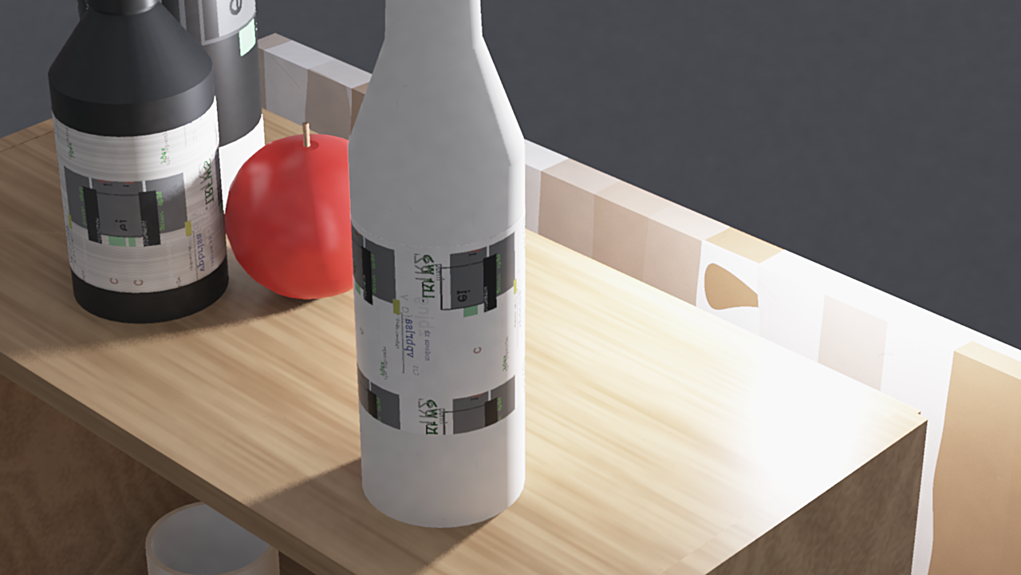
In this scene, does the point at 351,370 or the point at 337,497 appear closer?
the point at 337,497

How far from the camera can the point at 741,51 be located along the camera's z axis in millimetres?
3975

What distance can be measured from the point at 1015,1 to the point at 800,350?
325.8 centimetres

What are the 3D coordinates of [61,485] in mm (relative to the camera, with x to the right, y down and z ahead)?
(-234, 103, 1166)

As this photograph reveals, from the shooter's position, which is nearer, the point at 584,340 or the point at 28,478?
the point at 584,340

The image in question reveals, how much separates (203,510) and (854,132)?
2633 millimetres

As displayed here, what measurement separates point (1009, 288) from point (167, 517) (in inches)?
89.26

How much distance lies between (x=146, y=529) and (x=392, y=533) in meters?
0.46

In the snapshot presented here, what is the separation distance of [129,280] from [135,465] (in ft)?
1.00

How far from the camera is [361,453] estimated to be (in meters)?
0.81

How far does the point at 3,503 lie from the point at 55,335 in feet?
0.83

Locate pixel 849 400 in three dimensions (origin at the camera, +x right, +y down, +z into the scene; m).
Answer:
(0.132, 0.044, 0.873)

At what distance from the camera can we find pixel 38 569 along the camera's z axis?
3.855 ft

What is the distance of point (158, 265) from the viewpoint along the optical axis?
0.91 metres

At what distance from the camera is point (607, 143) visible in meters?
3.66

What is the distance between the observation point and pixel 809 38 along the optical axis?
13.196 ft

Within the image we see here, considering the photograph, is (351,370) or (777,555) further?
(351,370)

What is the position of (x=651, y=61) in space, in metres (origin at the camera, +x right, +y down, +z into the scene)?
(0.248, -0.396, 3.938)

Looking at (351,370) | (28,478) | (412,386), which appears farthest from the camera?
(28,478)

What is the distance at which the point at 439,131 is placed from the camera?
72.9cm

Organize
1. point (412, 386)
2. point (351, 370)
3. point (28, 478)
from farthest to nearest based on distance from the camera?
point (28, 478) > point (351, 370) > point (412, 386)

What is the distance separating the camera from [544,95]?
12.539ft

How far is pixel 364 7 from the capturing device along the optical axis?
4150 millimetres
